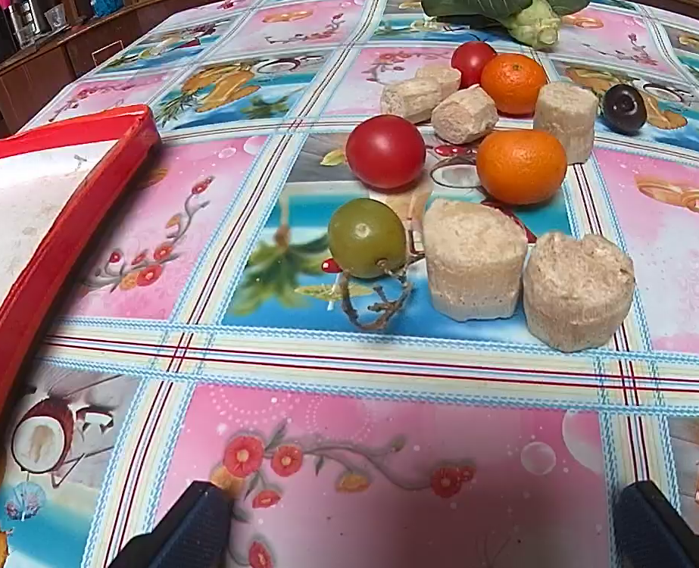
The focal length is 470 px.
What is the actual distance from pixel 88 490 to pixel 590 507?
143 mm

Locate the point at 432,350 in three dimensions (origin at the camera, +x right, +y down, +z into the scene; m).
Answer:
(0.025, 0.020, 0.136)

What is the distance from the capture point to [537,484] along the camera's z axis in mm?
103

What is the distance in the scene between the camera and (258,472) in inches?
4.54

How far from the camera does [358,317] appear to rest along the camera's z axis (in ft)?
0.480

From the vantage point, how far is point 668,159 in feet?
0.653

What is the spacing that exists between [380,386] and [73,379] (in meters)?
0.112

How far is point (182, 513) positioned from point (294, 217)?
12.5 centimetres

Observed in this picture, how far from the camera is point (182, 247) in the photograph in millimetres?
186

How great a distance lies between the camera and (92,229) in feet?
0.613

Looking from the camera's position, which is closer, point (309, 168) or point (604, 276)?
point (604, 276)

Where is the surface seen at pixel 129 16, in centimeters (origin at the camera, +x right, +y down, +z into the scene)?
(-67.1, -80.4, 110.3)

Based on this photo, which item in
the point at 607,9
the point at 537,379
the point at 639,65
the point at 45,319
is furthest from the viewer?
the point at 607,9

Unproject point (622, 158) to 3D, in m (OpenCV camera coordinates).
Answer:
(0.132, -0.068, 0.198)

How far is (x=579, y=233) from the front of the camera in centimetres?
16.3

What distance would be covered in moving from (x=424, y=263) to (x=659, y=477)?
10.3 centimetres

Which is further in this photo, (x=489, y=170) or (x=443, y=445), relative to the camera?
(x=489, y=170)

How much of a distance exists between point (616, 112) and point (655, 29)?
0.901 ft

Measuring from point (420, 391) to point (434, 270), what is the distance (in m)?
0.035

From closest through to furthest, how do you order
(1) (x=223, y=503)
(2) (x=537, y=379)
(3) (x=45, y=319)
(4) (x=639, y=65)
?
1. (1) (x=223, y=503)
2. (2) (x=537, y=379)
3. (3) (x=45, y=319)
4. (4) (x=639, y=65)

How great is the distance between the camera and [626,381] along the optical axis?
4.67 inches

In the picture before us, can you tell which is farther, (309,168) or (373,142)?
(309,168)

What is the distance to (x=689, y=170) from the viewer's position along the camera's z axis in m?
0.192
